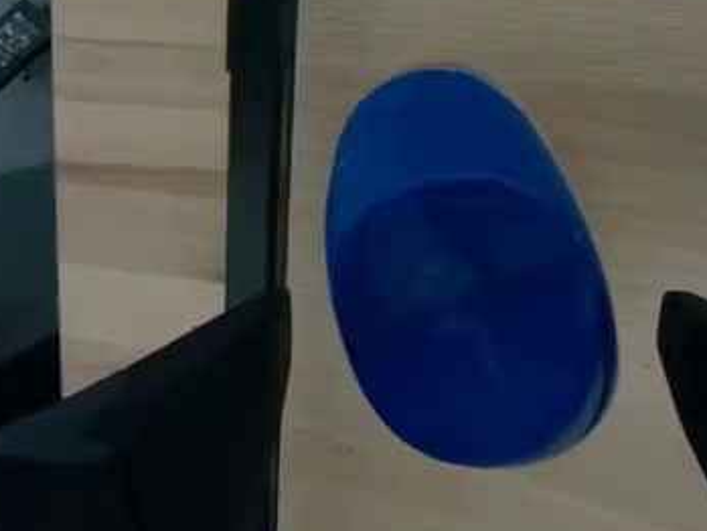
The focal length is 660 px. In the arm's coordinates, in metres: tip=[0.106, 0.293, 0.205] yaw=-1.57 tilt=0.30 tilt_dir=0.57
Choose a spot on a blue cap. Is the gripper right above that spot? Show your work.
Blue cap: pixel (464, 288)
Where the gripper would land: (488, 327)
Offset right in the image ~ -0.002 m
Offset up in the image ~ 0.010 m
Image right, in the arm's axes = (cos(yaw), sin(yaw)) = (cos(-1.57), sin(-1.57)) = (0.001, -1.000)
Image up, in the arm's axes = (-sin(yaw), cos(yaw)) = (1.000, 0.001)
Move = offset right * image right + offset up * image up = -0.002 * (0.001, -1.000) + 0.010 * (1.000, 0.001) = (0.010, 0.002) m
Goal = tip + move = (0.106, 0.293) + (0.010, 0.002) = (0.116, 0.295) m
Distance to move = sqrt(0.010**2 + 0.002**2) = 0.010 m
Lined up (within 0.02 m)? 0.010 < 0.02, so yes
